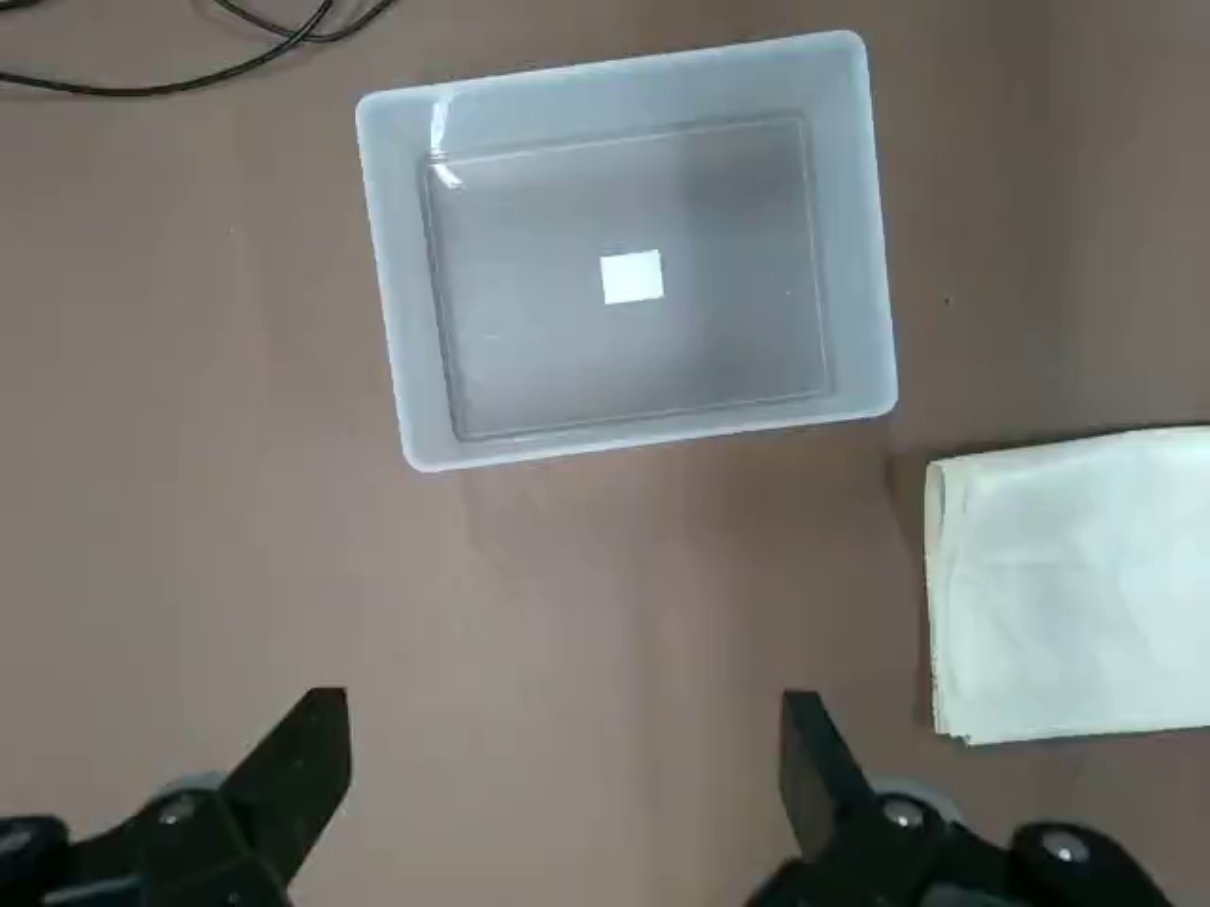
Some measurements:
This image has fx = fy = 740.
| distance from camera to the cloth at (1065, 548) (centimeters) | 56.5 |
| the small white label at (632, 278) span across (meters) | 0.045 |
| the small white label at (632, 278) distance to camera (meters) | 0.568 |
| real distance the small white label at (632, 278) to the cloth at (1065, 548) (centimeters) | 39.6 |
